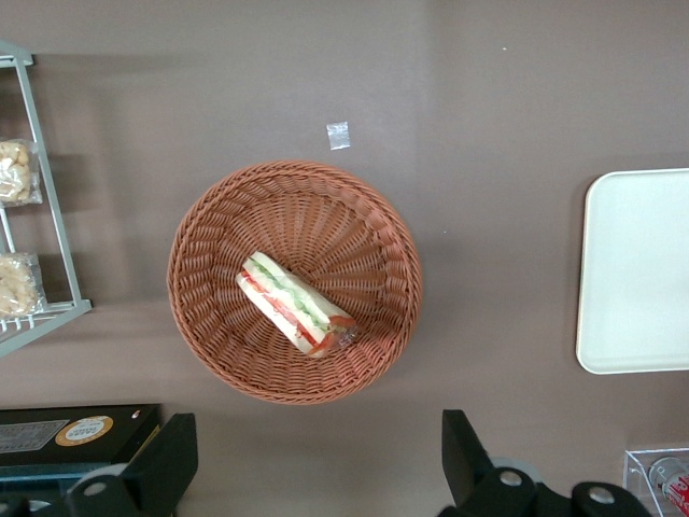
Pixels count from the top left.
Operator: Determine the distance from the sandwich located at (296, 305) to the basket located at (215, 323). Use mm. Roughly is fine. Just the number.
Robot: 142
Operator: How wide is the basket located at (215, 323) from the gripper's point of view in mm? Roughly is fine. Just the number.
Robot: 296
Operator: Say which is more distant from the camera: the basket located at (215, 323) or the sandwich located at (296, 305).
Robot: basket
